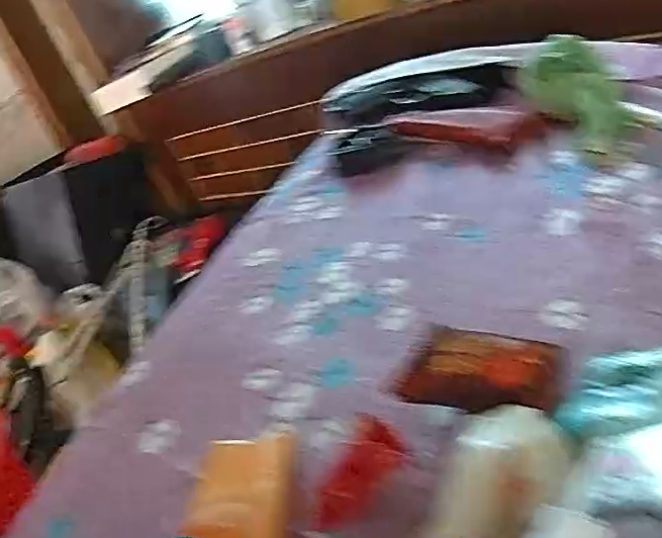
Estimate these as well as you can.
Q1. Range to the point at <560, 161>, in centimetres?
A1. approximately 45.4 centimetres

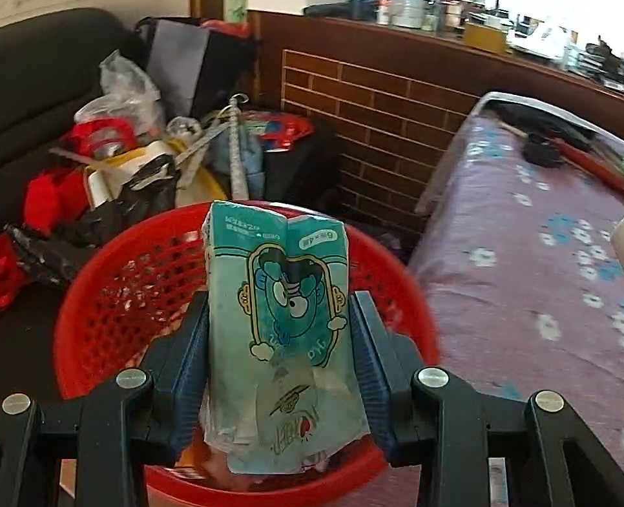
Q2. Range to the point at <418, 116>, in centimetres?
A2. approximately 91.6 centimetres

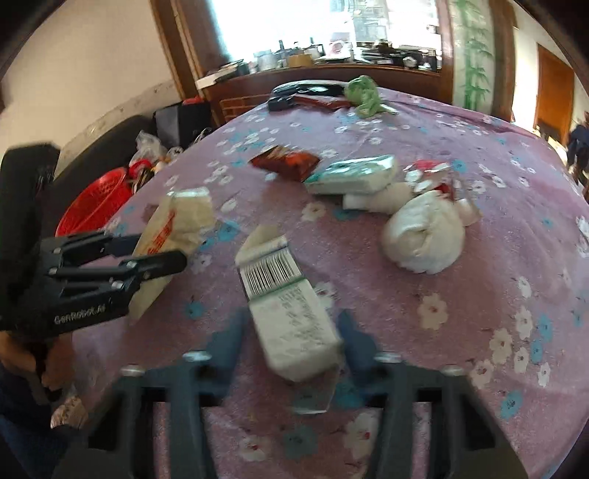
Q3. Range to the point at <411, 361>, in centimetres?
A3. approximately 11.0 centimetres

